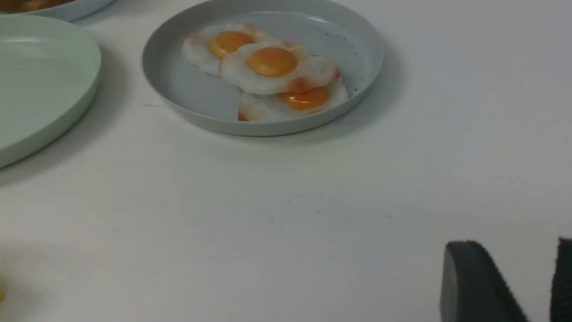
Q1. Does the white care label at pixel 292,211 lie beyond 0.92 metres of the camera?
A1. There isn't a white care label in this view.

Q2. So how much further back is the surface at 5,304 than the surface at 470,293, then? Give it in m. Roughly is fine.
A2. 0.18 metres

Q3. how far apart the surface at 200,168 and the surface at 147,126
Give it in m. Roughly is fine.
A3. 0.06 metres

